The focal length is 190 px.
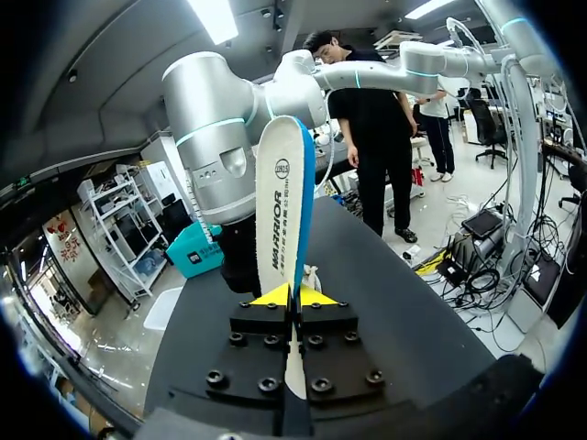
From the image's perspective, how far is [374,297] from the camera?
0.324m

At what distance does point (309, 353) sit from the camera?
2.39 inches

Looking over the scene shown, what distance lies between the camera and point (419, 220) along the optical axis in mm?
1545

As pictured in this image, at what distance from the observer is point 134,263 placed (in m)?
2.098

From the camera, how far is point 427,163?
2.430m

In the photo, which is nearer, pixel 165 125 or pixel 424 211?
pixel 424 211

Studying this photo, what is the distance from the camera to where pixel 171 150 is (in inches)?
144.85

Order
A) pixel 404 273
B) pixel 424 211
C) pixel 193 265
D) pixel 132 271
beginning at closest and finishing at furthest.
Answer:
pixel 404 273 → pixel 193 265 → pixel 424 211 → pixel 132 271

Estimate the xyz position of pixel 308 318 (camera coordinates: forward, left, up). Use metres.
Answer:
(0.077, -0.006, -0.045)

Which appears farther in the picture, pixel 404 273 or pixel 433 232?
pixel 433 232

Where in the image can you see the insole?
[282, 215]

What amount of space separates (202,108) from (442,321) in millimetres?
453

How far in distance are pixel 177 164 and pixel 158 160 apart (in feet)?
1.655

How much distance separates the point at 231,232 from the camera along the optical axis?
0.817 feet

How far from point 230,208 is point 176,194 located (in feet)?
14.142

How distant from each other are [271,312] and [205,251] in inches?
25.47

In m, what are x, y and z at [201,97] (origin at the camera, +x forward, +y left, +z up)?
(0.173, 0.108, 0.136)

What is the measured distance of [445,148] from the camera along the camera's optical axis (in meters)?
1.705
